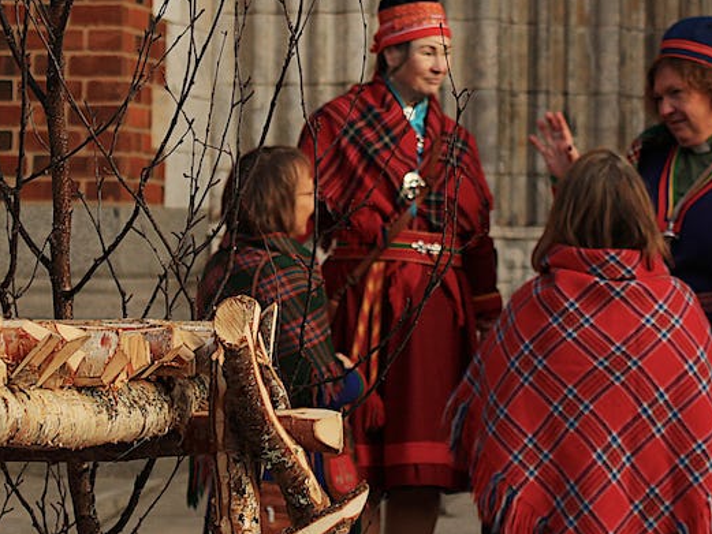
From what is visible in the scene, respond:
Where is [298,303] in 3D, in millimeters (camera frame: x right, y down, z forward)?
(-117, 75, 4019)

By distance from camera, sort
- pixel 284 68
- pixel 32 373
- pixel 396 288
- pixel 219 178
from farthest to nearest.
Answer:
pixel 219 178, pixel 396 288, pixel 284 68, pixel 32 373

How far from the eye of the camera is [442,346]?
5.06m

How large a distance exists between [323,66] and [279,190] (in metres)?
4.46

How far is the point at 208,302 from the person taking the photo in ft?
12.5

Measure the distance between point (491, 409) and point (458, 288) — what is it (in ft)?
3.92

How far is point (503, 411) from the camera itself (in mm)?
3925

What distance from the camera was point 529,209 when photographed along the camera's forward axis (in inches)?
356

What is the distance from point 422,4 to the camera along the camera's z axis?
508 cm

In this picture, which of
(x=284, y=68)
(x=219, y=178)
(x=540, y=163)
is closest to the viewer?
(x=284, y=68)

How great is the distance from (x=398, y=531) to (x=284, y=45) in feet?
13.7

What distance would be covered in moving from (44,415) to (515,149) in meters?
7.36

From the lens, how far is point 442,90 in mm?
8167

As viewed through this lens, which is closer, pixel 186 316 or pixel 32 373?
pixel 32 373

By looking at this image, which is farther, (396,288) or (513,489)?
(396,288)

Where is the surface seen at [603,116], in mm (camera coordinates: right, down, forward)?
(1164, -708, 9308)

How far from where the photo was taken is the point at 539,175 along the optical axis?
357 inches

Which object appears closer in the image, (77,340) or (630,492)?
(77,340)

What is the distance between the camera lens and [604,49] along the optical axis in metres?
9.35

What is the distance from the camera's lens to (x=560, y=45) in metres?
9.26

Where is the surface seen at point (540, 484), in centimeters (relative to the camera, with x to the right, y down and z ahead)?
(36, 43, 389)

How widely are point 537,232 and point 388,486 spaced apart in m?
4.04

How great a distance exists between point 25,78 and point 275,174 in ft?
5.93
